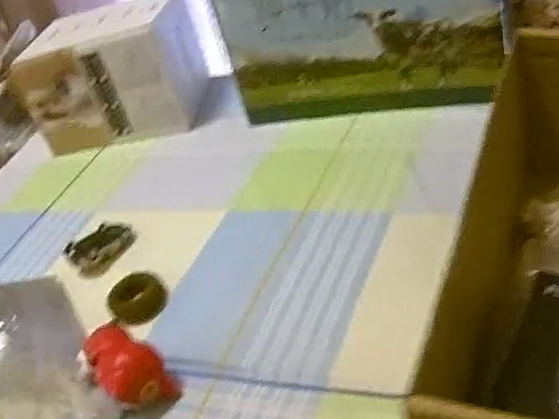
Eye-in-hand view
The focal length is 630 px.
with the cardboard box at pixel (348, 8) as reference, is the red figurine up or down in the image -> Down.
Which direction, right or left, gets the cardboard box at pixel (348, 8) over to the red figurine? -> Left.
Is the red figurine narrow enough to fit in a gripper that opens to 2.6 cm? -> No.
